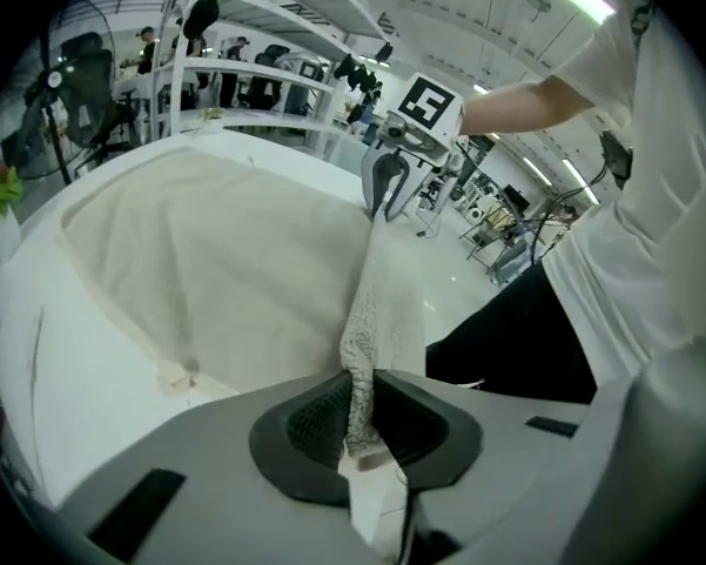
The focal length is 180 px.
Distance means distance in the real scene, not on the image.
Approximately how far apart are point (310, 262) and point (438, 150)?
219 millimetres

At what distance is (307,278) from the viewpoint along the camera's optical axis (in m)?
0.18

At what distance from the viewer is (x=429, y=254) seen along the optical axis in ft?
6.18

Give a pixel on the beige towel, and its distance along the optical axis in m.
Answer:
[219,277], 0.142 m

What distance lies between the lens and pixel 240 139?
1.160 feet

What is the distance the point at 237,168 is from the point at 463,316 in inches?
71.43

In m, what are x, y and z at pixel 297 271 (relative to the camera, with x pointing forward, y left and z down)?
(0.178, 0.056, -0.011)

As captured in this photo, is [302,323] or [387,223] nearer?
[302,323]

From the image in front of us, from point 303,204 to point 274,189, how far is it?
0.203 ft

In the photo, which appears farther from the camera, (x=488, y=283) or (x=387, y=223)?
(x=488, y=283)

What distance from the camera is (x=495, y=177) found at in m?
3.55

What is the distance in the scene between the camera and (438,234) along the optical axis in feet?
7.68

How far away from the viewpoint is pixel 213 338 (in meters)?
0.11

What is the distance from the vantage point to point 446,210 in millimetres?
3238

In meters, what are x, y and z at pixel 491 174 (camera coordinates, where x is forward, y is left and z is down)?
(3.557, -3.685, -2.926)

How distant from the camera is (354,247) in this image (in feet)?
0.77

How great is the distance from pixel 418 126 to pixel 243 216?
244 millimetres

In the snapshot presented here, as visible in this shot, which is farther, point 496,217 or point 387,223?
point 496,217
